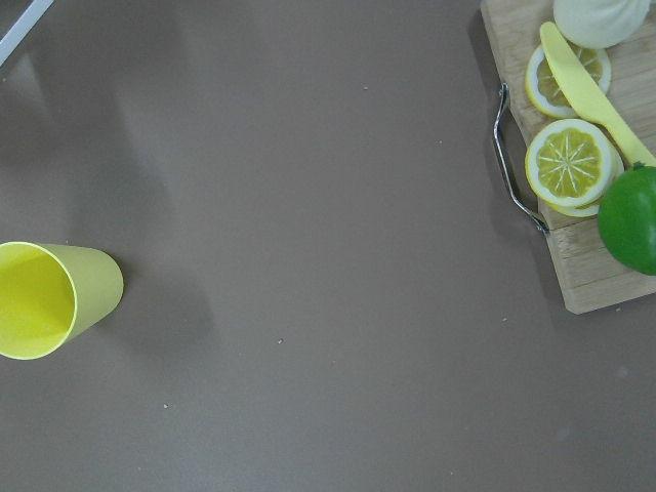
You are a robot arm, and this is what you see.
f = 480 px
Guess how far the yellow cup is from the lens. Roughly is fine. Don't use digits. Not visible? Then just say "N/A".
three hundred sixty-two millimetres
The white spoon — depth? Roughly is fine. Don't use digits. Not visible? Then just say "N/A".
N/A
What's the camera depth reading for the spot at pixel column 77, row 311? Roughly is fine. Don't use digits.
three hundred millimetres
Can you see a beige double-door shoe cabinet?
no
